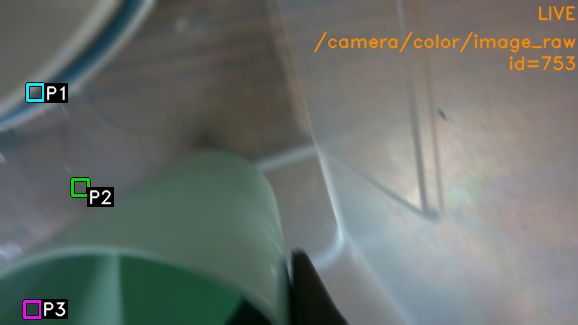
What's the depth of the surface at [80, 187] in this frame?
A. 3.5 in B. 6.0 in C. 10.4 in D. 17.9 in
B
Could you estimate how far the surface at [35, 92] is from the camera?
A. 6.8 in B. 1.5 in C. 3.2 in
C
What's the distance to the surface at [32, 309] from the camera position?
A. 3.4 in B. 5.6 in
A
